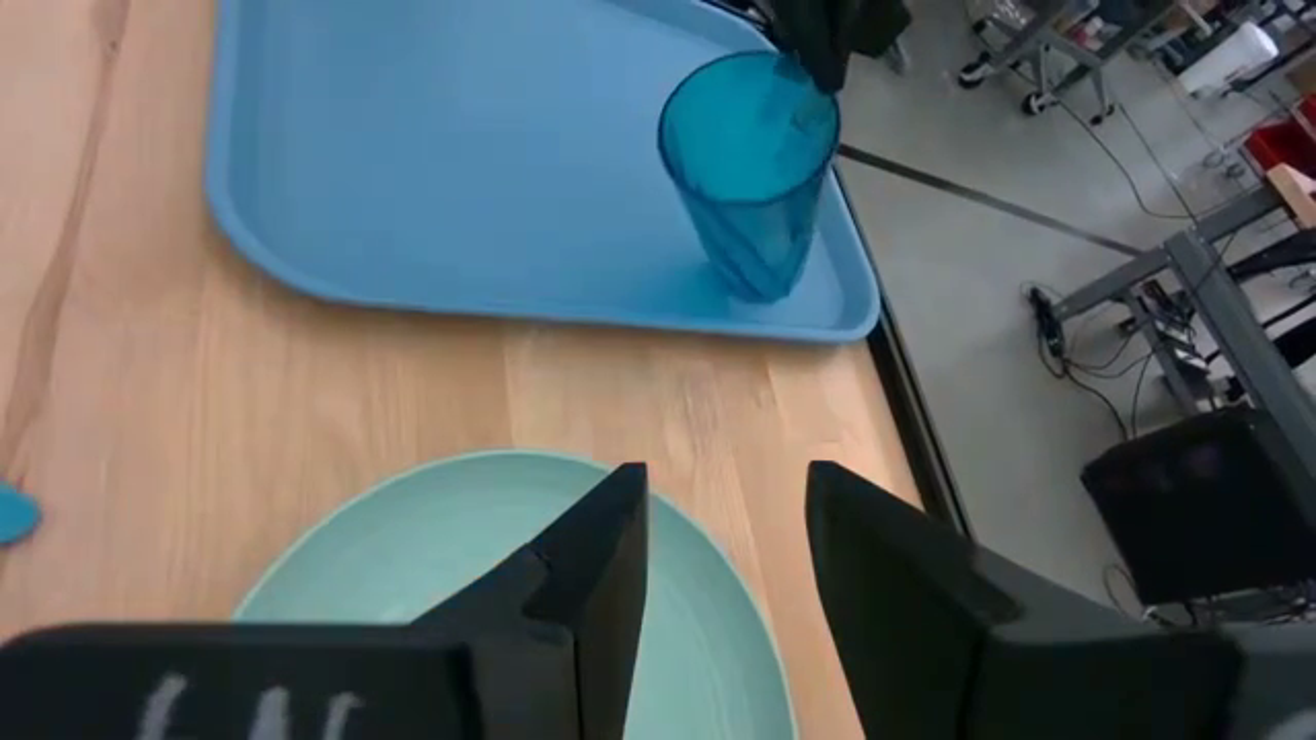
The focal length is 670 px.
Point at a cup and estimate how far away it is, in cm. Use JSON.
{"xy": [751, 122], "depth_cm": 37.0}
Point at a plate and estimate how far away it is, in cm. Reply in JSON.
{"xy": [422, 533], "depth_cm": 28.3}
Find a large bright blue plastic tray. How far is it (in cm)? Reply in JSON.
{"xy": [436, 177], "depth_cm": 38.3}
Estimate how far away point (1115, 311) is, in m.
2.94
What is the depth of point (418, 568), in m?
0.28
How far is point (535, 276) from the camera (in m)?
0.39
